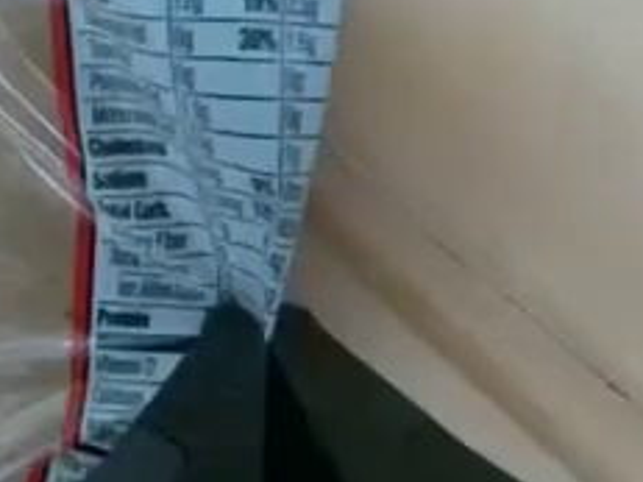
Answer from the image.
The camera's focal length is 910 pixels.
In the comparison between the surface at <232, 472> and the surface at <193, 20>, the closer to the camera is the surface at <232, 472>.
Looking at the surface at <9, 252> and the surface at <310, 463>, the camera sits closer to the surface at <310, 463>.
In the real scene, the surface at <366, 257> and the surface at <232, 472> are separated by 0.051 m, point to point.
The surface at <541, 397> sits 0.116 m from the camera.
